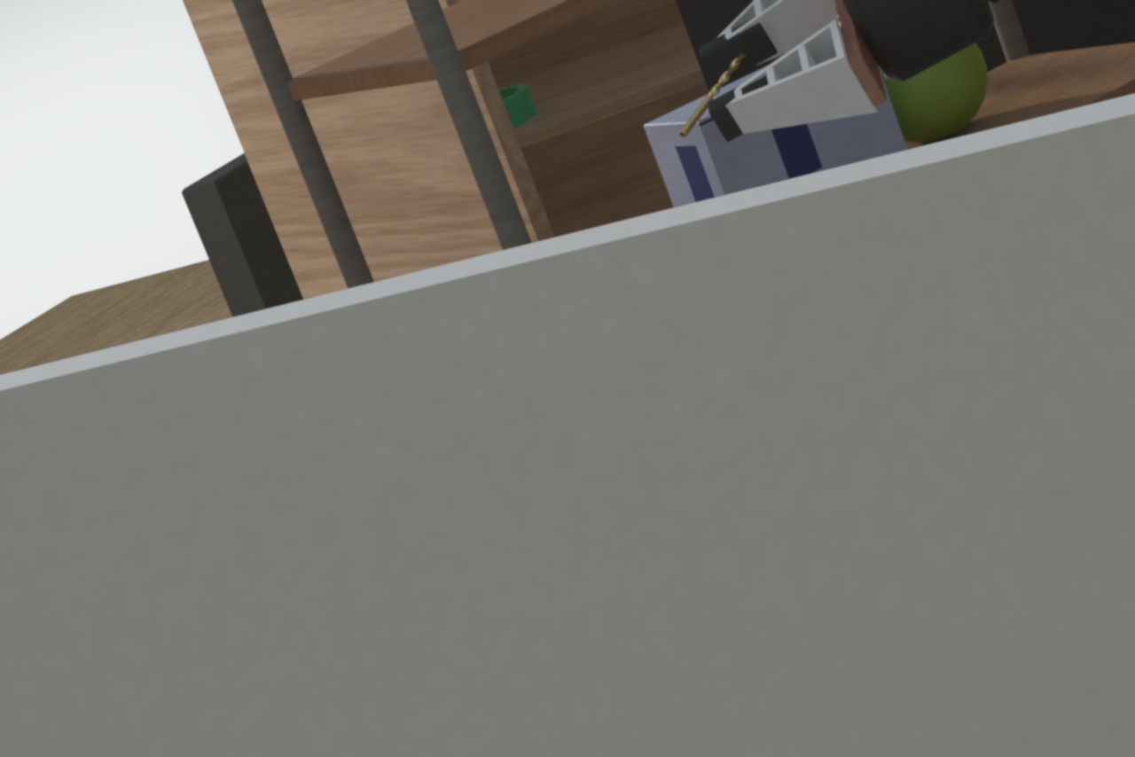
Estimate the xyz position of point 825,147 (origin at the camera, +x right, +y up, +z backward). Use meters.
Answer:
(0.144, 0.129, -1.692)

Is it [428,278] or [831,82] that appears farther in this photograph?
[831,82]

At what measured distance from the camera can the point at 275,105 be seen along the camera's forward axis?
5.352 feet

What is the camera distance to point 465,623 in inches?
33.22

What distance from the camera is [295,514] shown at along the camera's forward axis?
0.857 meters

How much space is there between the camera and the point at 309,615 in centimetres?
87.0

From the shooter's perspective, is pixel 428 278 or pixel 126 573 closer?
pixel 428 278

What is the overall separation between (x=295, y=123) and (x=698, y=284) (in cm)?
89.0

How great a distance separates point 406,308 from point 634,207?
1.979 metres

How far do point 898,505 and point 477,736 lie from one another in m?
0.159

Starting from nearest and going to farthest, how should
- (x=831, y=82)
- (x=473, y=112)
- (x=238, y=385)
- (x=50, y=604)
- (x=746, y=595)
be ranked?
(x=746, y=595)
(x=238, y=385)
(x=50, y=604)
(x=831, y=82)
(x=473, y=112)

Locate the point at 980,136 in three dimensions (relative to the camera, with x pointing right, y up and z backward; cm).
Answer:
(9.9, 5.8, -73.0)

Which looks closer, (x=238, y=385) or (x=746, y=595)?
(x=746, y=595)

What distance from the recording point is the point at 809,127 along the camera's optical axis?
168.7cm

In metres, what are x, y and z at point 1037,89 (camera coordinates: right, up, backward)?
(0.276, 0.170, -1.789)

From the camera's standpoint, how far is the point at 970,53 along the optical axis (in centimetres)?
173.0

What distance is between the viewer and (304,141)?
1.633 metres

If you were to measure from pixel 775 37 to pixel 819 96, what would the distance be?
0.253 feet

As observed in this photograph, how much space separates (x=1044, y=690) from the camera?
764 millimetres

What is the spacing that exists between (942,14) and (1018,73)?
69.4cm

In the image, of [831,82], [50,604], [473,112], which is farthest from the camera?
[473,112]

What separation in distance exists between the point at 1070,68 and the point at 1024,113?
8.8 cm

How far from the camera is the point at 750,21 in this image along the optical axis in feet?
4.071
